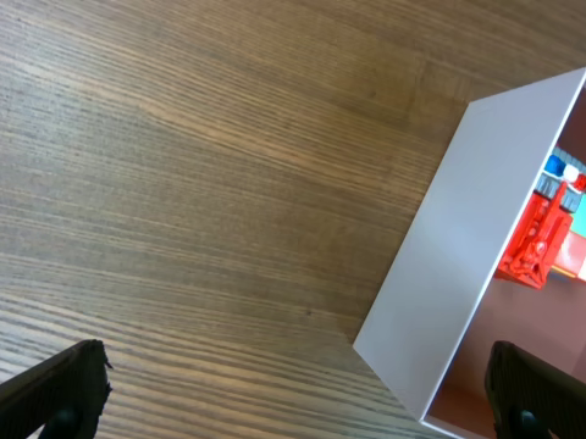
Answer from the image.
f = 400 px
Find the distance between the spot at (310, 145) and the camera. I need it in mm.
255

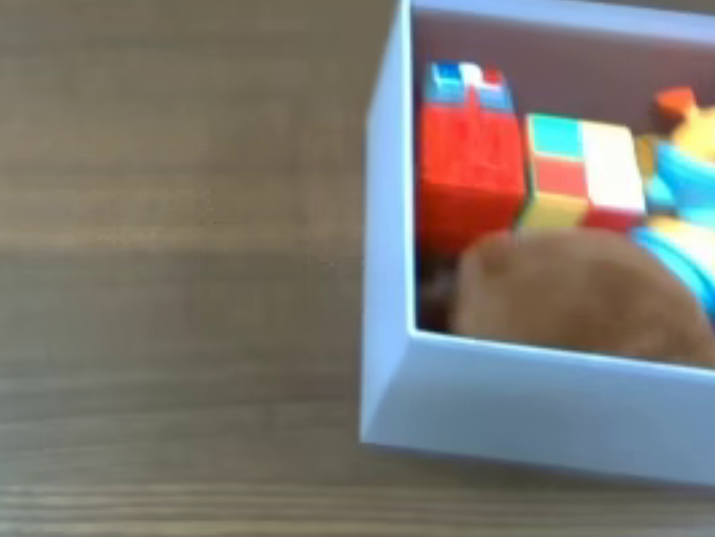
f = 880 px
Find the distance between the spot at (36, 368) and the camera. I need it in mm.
366

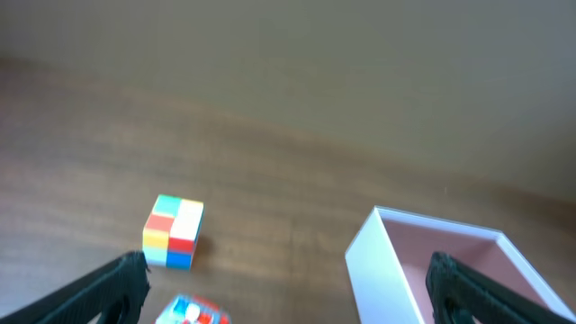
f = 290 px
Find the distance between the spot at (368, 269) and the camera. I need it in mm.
325

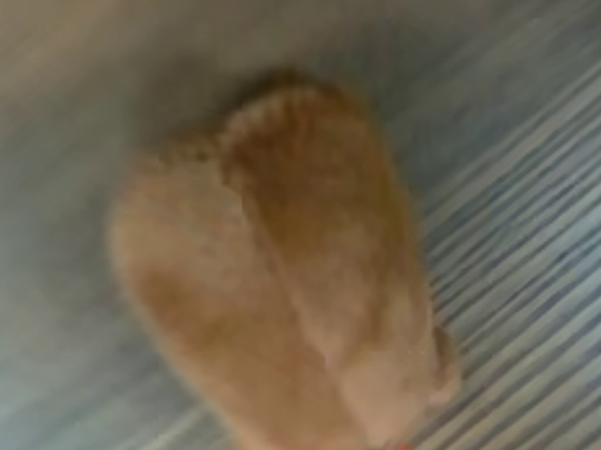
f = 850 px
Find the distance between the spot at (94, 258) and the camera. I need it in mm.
267

